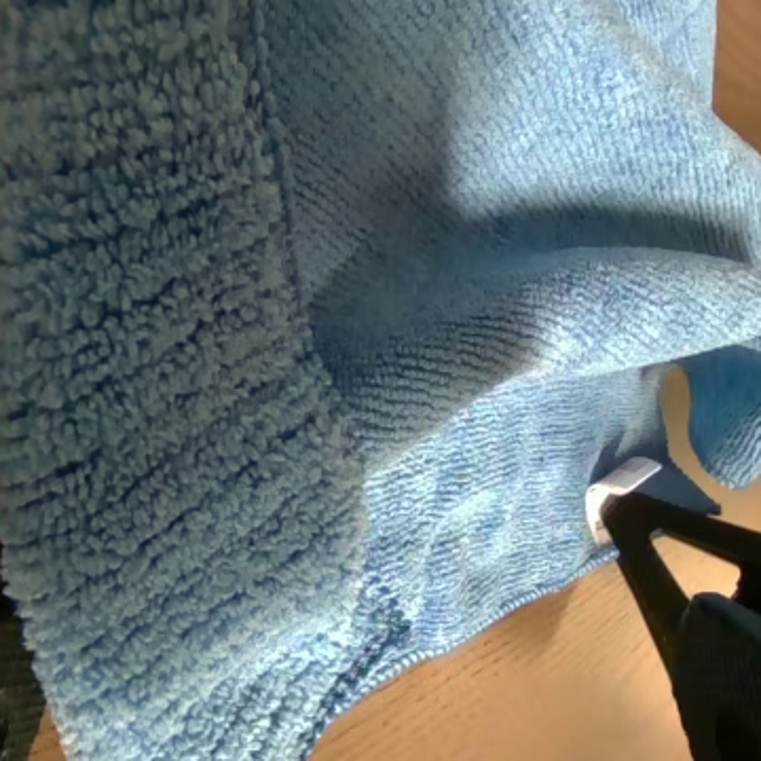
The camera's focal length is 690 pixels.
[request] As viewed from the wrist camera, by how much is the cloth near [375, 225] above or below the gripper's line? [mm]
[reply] up: 43 millimetres
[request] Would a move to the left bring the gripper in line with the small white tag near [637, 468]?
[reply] no
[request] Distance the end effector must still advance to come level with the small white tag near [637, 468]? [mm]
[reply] approximately 139 millimetres
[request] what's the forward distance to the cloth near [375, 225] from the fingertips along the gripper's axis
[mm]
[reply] approximately 54 millimetres
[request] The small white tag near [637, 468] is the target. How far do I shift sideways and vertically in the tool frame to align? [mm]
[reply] right: 103 millimetres, then down: 65 millimetres
